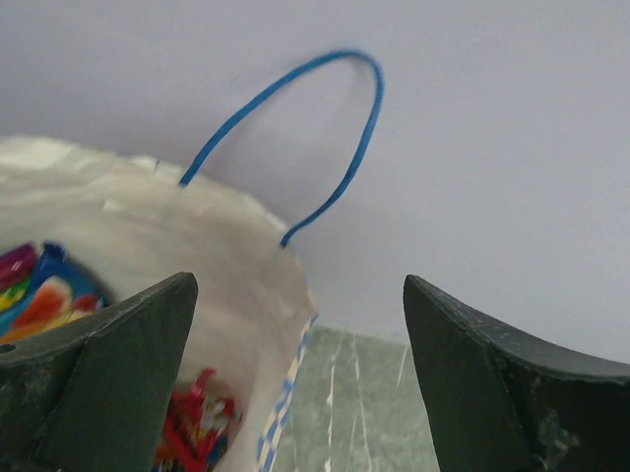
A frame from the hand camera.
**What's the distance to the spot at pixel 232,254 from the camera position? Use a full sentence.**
The picture puts the spot at pixel 232,254 at a depth of 27.3 cm.

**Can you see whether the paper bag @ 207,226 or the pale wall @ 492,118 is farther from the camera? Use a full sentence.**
Comparing the pale wall @ 492,118 and the paper bag @ 207,226, the more distant object is the paper bag.

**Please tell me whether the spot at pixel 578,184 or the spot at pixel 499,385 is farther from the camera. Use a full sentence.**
As for the spot at pixel 578,184 and the spot at pixel 499,385, the farther away is the spot at pixel 578,184.

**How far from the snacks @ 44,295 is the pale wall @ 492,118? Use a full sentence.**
The segment joining the pale wall @ 492,118 and the snacks @ 44,295 has a length of 30.5 cm.

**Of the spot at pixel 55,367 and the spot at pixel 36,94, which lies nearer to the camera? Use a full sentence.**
Measured from the camera, the closer of the spot at pixel 55,367 and the spot at pixel 36,94 is the spot at pixel 55,367.

